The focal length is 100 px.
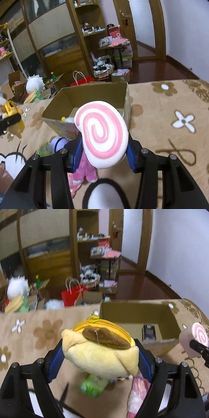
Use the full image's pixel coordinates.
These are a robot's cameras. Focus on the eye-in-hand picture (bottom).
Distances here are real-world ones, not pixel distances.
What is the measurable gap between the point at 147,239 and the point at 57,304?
2070 mm

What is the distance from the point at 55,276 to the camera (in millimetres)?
1198

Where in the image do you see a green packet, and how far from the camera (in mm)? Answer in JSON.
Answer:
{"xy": [93, 385], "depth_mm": 200}

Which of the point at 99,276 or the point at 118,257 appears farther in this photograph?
the point at 99,276

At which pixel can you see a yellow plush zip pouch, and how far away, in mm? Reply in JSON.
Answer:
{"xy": [100, 350], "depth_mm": 85}

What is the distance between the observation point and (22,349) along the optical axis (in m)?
0.266

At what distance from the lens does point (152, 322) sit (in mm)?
369

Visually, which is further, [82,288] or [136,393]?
[82,288]

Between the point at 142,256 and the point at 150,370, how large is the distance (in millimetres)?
2265

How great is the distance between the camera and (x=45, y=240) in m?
0.762

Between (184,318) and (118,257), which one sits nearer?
(184,318)

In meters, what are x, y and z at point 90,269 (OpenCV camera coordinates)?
(-0.182, -0.578, 1.223)

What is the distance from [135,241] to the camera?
1.560 meters

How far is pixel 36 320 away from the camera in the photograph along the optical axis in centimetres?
36.9

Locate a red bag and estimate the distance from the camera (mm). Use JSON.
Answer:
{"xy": [72, 295], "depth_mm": 814}

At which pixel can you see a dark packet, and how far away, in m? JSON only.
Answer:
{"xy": [149, 333], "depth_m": 0.321}

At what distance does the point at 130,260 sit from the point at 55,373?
234.7cm

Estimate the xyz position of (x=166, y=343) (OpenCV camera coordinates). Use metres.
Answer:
(0.167, 0.080, 0.219)

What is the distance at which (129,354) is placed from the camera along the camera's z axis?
0.082 meters

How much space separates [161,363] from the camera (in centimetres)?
6.4

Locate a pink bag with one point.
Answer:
(138, 397)

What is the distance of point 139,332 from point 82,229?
1390mm
